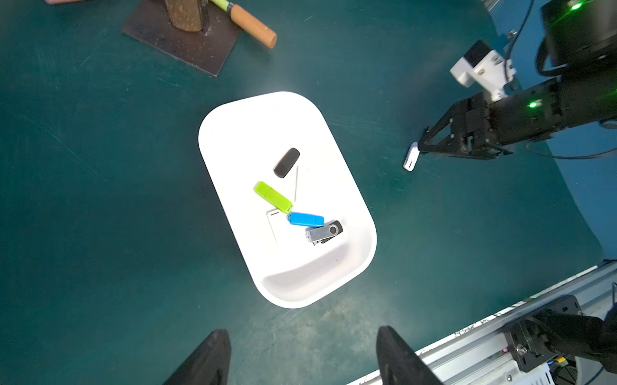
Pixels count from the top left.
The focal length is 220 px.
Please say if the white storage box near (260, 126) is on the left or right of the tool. Left.
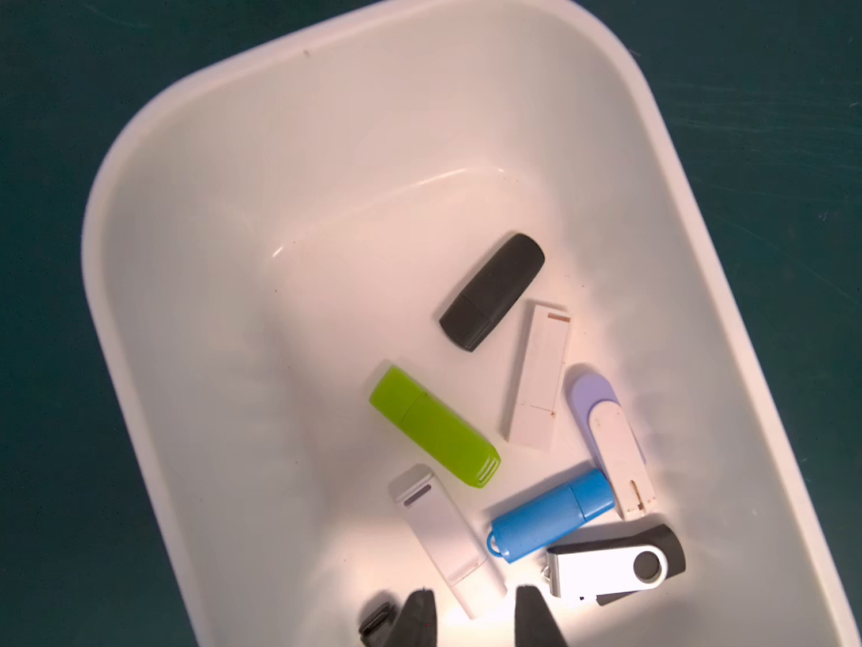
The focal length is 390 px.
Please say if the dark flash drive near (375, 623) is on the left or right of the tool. Left.
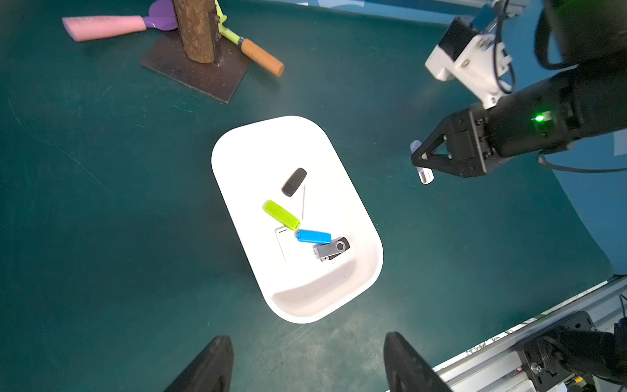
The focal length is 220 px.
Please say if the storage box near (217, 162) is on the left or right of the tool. Left.
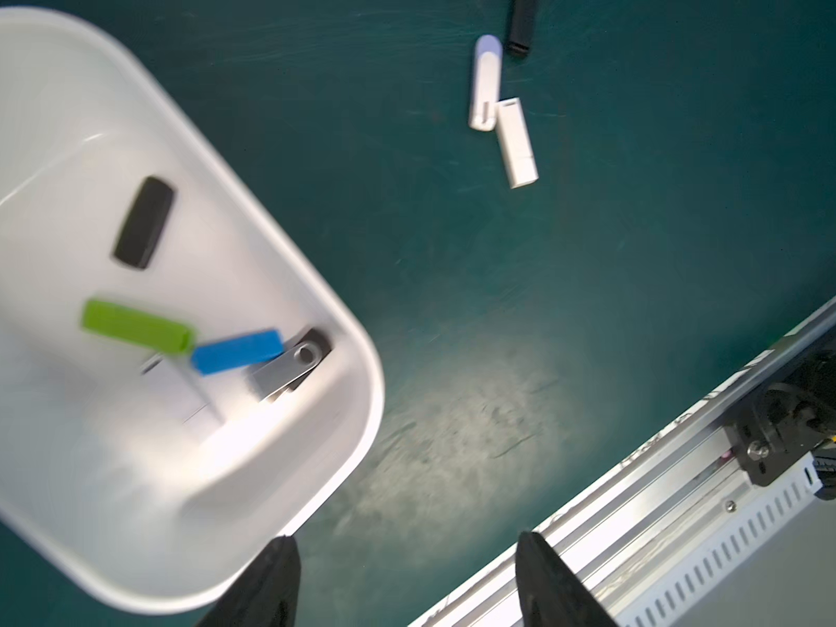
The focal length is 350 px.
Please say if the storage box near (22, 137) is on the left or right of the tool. Left.
